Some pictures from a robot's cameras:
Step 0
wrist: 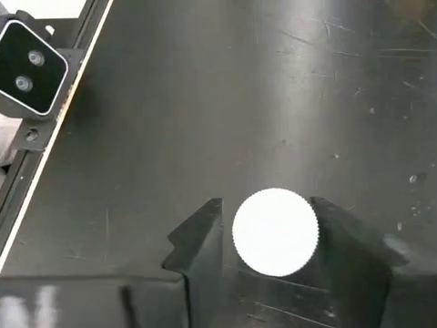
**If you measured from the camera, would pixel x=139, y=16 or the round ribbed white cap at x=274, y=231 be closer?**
It looks like the round ribbed white cap at x=274, y=231 is nearer.

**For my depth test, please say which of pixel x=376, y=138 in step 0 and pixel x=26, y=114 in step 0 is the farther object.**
It would be pixel x=26, y=114 in step 0.

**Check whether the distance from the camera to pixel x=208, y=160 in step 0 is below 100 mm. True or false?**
False

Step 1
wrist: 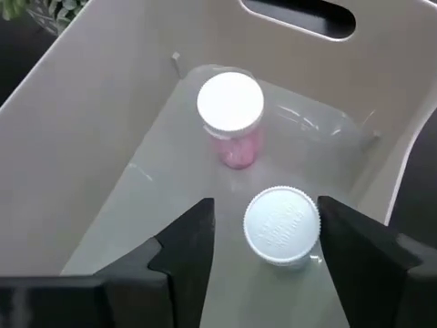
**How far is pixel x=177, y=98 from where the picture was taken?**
190 mm.

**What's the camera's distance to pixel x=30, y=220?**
It's 130 mm away.

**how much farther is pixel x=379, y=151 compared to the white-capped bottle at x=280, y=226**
Just about 45 mm.

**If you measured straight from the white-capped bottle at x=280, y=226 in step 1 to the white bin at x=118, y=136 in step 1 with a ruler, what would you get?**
Around 103 mm.

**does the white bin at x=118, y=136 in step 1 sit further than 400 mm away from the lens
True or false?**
False

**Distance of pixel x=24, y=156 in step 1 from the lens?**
Close to 117 mm.

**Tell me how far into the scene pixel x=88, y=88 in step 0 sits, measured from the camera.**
Roughly 208 mm from the viewpoint.

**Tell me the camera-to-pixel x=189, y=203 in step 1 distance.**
That's 166 mm.

